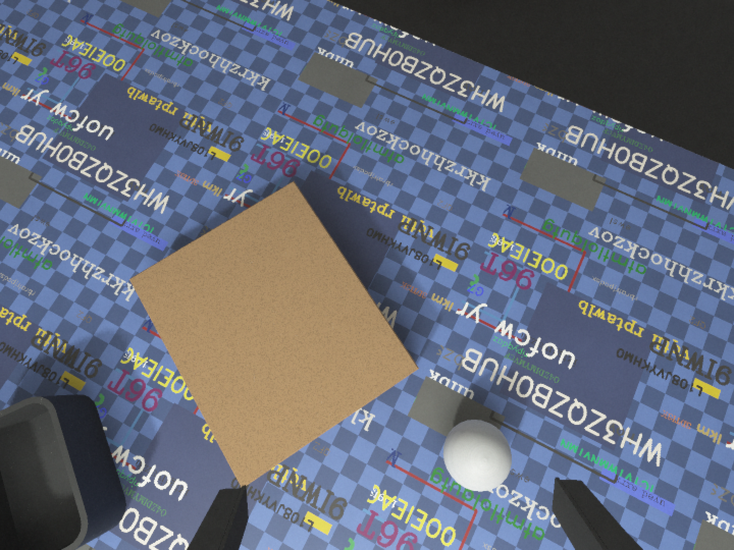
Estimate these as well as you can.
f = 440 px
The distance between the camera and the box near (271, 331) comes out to twenty-nine centimetres.
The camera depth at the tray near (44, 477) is thirty centimetres.
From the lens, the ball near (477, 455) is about twenty-six centimetres away.
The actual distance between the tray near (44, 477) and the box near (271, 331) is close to nineteen centimetres.
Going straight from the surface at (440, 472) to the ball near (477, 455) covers five centimetres.
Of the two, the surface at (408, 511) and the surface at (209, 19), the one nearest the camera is the surface at (408, 511).
